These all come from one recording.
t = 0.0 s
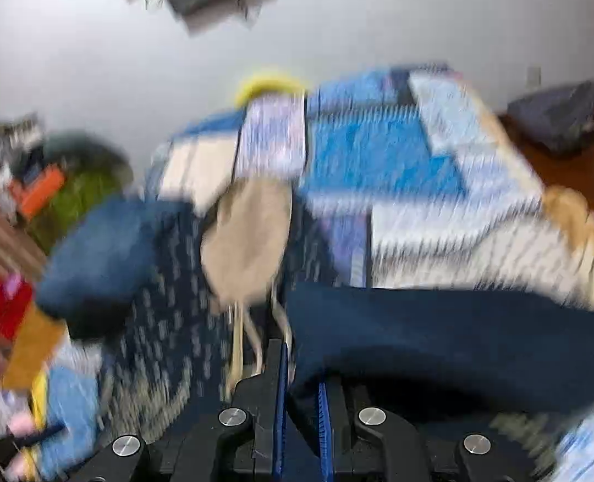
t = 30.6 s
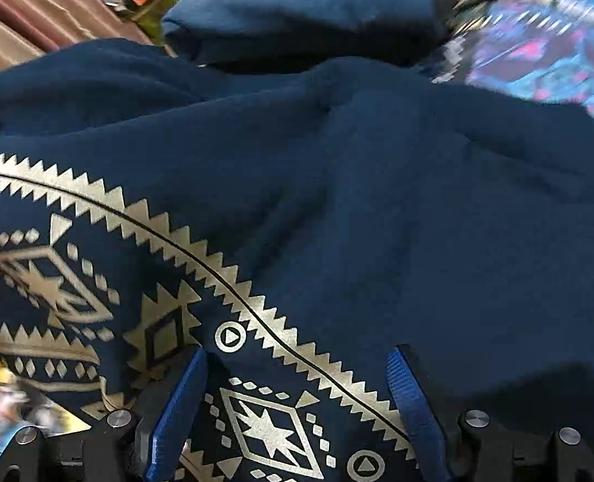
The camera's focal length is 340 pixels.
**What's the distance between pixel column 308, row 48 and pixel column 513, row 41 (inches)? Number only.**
6.7

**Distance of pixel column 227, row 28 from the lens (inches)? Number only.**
9.2

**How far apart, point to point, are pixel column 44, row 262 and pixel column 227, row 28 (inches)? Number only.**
9.2

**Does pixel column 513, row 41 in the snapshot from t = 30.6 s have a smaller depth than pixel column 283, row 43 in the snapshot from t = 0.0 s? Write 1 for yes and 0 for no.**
1

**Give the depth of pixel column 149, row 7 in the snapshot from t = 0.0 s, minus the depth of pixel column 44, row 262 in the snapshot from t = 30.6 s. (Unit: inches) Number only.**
40.6

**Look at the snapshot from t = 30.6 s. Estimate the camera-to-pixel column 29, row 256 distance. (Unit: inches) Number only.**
3.4

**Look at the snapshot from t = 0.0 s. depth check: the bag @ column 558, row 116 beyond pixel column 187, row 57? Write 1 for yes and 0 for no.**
0

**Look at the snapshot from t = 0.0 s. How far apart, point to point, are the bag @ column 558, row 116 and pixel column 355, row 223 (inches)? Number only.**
46.7

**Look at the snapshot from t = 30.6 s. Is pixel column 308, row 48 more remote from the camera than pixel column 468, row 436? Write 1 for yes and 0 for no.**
1

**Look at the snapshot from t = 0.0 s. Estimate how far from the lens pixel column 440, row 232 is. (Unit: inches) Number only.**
15.0

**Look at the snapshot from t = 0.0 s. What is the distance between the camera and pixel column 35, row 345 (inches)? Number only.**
26.3

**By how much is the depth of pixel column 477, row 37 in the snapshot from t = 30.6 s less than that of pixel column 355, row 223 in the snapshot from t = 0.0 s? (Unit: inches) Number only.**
7.8

